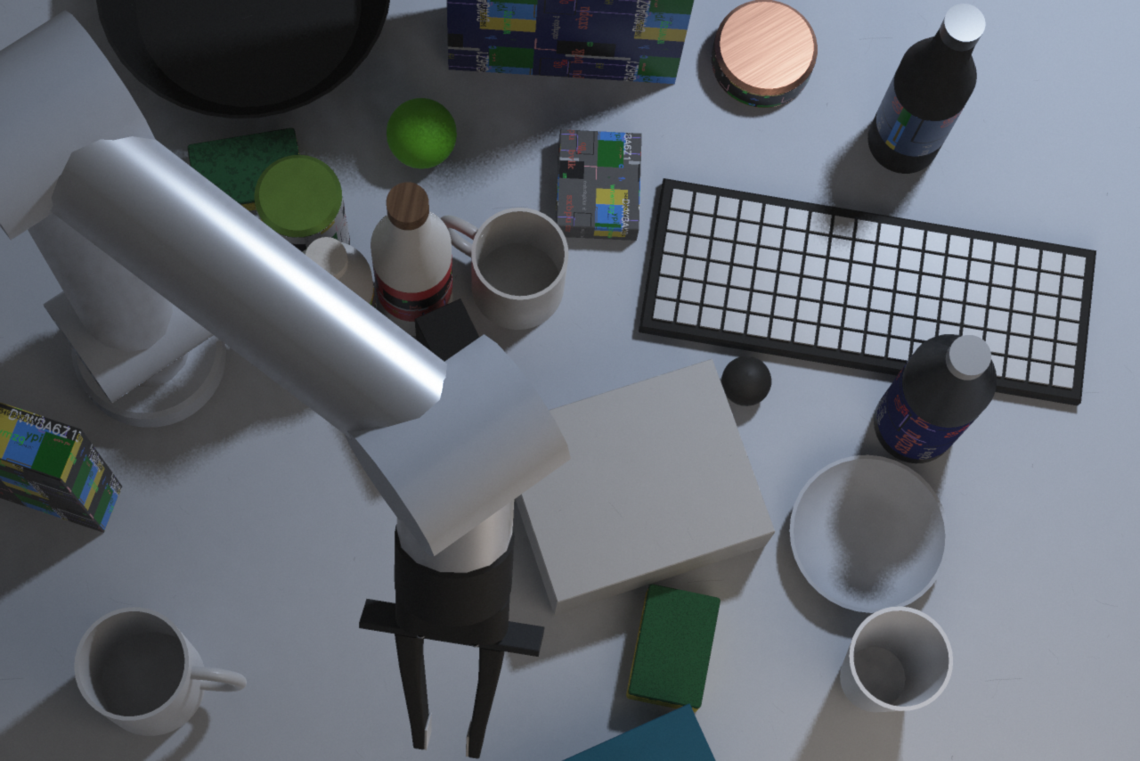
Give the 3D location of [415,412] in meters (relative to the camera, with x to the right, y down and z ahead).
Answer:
(-0.086, 0.018, 1.206)

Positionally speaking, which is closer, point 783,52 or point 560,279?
point 560,279

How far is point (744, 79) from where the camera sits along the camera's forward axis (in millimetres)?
1768

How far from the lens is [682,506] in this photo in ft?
5.404

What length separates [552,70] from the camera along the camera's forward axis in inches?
70.36

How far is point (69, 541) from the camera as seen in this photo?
5.510ft

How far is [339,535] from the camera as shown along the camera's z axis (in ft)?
5.545

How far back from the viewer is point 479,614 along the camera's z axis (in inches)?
50.90

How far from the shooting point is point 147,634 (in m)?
1.659

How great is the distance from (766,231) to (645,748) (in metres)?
0.435

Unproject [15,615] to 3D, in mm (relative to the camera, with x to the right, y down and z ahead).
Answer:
(-425, 180, 1663)

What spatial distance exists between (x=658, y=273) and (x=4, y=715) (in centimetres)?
61.3

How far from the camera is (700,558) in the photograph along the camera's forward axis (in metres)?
1.648

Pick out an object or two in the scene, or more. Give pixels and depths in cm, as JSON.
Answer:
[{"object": "bottle", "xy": [935, 397], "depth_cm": 158.1}, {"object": "mug", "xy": [145, 672], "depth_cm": 165.2}]

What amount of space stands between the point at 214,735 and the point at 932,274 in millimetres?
674

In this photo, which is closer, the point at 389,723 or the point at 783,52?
the point at 389,723

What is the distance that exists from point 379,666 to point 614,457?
24.1 centimetres
